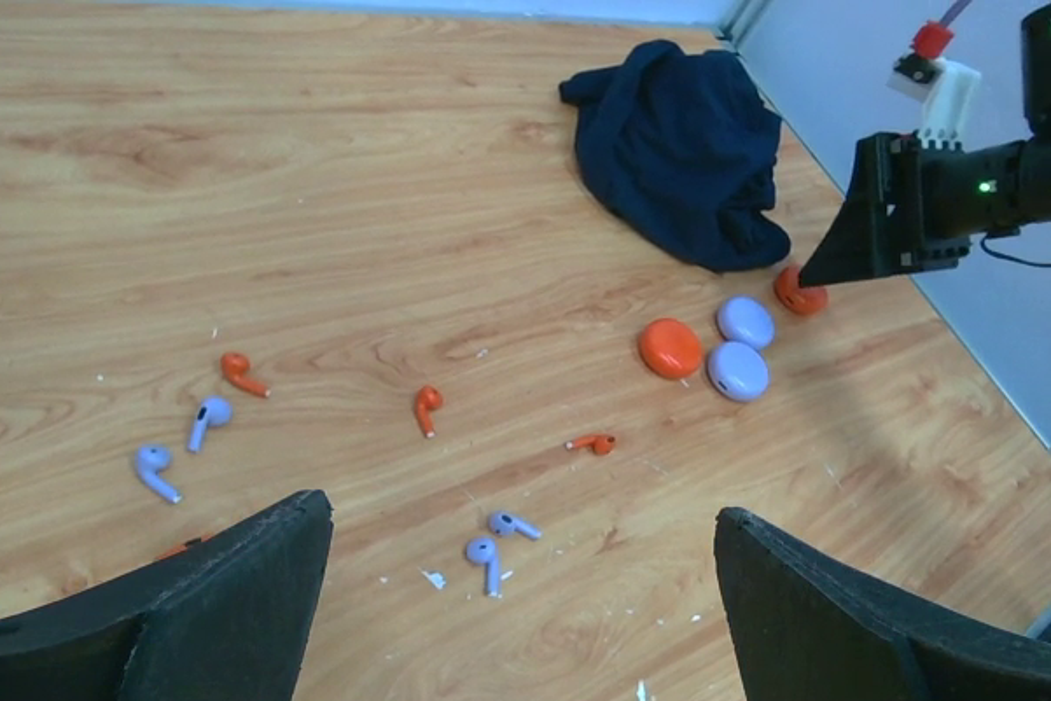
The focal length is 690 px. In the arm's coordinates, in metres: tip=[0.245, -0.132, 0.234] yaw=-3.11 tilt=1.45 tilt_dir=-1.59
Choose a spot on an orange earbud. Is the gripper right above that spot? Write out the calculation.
Orange earbud: pixel (235, 366)
Going straight down, the gripper lands at: (356, 695)
Error right in the image ≈ -0.094 m
Error up in the image ≈ 0.162 m
Image right, in the arm's axes = (cos(yaw), sin(yaw)) = (cos(-3.11), sin(-3.11)) = (-1.000, -0.032)
Image up, in the arm's axes = (-sin(yaw), cos(yaw)) = (0.032, -1.000)
Move = error right * image right + error up * image up = -0.094 * (-1.000, -0.032) + 0.162 * (0.032, -1.000) = (0.099, -0.159) m
New position = tip + move = (0.245, -0.132) + (0.099, -0.159) = (0.344, -0.291) m
Distance to move = sqrt(0.099^2 + (-0.159)^2) = 0.187 m
Lined up (within 0.02 m)? 0.187 >= 0.02, so no
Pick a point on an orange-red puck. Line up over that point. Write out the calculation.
Orange-red puck: pixel (670, 348)
Going straight down, the gripper lands at: (356, 695)
Error right in the image ≈ 0.188 m
Error up in the image ≈ 0.255 m
Image right, in the arm's axes = (cos(yaw), sin(yaw)) = (cos(-3.11), sin(-3.11)) = (-1.000, -0.032)
Image up, in the arm's axes = (-sin(yaw), cos(yaw)) = (0.032, -1.000)
Move = error right * image right + error up * image up = 0.188 * (-1.000, -0.032) + 0.255 * (0.032, -1.000) = (-0.180, -0.261) m
New position = tip + move = (0.245, -0.132) + (-0.180, -0.261) = (0.065, -0.393) m
Distance to move = sqrt((-0.180)^2 + (-0.261)^2) = 0.317 m
Already lined up (within 0.02 m)? 0.317 >= 0.02, so no
